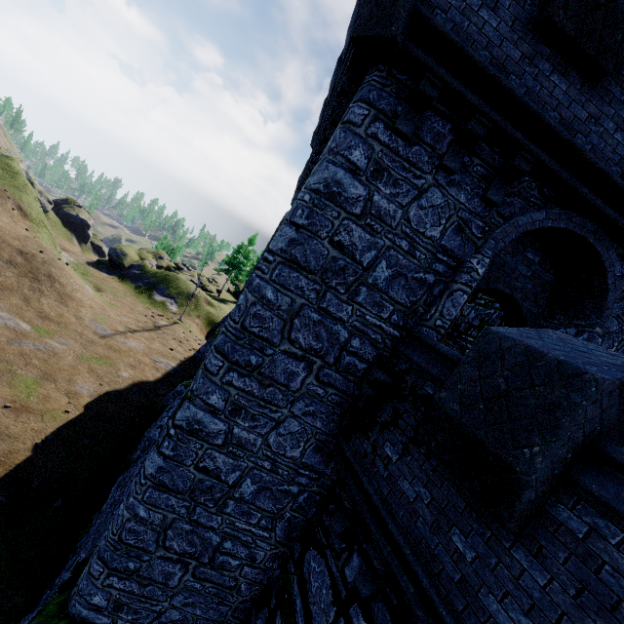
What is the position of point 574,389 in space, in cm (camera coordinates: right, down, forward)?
(252, 74, 300)

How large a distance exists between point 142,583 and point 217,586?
1504 millimetres

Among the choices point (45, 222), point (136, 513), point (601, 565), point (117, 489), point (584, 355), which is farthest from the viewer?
point (45, 222)

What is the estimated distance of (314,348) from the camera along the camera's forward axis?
228 inches

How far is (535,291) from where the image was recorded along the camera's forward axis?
24.1 feet

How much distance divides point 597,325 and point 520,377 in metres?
4.55

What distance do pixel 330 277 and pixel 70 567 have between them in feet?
31.9

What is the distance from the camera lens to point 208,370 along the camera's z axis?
18.8 ft

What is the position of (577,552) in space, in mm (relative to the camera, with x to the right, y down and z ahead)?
(2460, 2225, 2889)

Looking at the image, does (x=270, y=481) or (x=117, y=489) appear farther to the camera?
(x=117, y=489)

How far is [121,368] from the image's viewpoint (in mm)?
18188

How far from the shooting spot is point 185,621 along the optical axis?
21.9 ft

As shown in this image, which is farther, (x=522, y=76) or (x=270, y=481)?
(x=270, y=481)

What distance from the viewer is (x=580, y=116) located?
197 inches

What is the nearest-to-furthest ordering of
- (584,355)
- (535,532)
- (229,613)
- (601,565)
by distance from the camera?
(601,565), (535,532), (584,355), (229,613)

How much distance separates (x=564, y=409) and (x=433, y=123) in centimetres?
468

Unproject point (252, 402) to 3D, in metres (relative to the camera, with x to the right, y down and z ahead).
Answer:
(-1.12, 1.69, 5.85)

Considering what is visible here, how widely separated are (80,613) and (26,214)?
30633mm

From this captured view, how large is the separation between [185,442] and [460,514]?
4665mm

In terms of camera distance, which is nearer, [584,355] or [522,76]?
[584,355]

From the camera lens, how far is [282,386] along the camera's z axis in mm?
5859

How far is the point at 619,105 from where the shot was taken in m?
5.04
